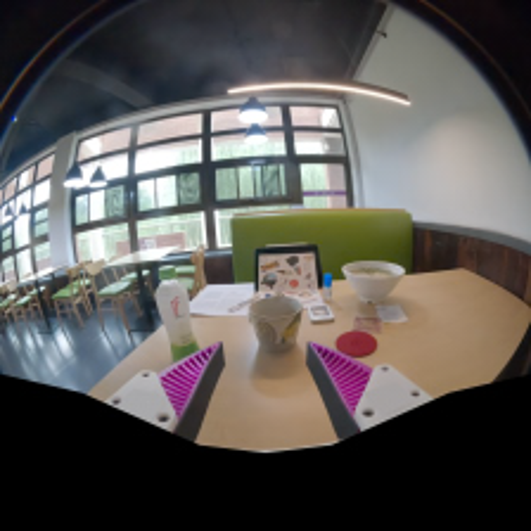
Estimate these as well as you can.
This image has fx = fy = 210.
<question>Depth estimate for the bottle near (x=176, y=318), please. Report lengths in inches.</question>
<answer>about 13 in</answer>
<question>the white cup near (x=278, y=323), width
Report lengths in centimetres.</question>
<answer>about 9 cm</answer>
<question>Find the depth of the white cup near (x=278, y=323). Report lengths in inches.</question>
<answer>about 14 in</answer>
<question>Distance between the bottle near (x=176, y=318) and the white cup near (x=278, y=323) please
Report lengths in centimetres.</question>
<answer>about 18 cm</answer>
